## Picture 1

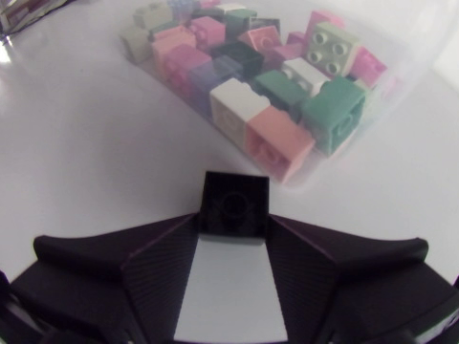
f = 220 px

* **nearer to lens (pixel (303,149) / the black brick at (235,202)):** pixel (303,149)
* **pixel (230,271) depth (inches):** 4.2
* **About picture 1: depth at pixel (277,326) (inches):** 3.6
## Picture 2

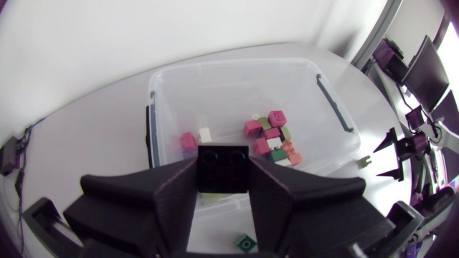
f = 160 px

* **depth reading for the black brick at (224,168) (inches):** 3.8
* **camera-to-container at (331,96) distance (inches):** 9.2
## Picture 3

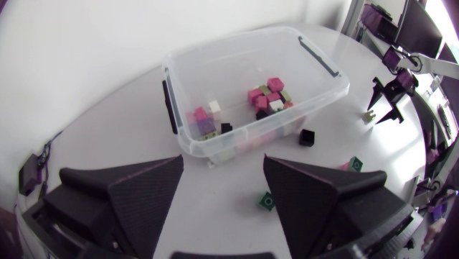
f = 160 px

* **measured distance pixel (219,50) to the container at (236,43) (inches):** 1.4
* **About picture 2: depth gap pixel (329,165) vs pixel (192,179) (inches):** 3.0
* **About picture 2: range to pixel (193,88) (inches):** 9.4
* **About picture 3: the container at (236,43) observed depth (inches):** 11.3
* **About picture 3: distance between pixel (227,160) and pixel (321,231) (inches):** 11.5
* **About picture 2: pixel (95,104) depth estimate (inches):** 14.4
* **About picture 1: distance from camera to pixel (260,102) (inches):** 4.7
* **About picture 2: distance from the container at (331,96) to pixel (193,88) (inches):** 9.1
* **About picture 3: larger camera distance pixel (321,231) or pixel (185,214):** pixel (185,214)
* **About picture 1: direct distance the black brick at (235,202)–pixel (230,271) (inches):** 1.6
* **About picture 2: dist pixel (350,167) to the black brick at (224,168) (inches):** 17.7
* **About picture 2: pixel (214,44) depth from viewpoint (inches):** 19.8
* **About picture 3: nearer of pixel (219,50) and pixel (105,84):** pixel (219,50)
